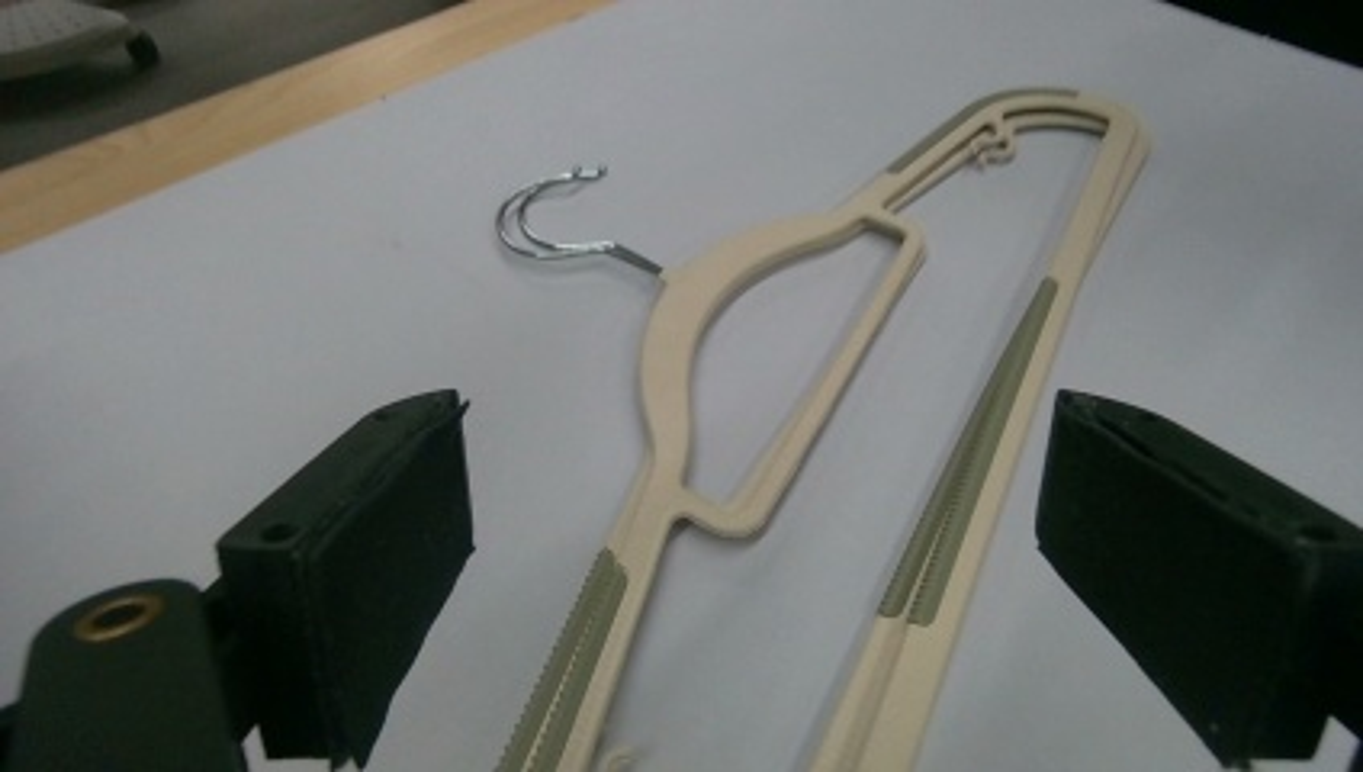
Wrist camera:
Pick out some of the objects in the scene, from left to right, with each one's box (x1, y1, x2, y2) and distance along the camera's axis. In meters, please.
- beige plastic hanger: [498, 90, 1125, 772], 0.169 m
- beige plastic hanger: [810, 93, 1148, 772], 0.171 m

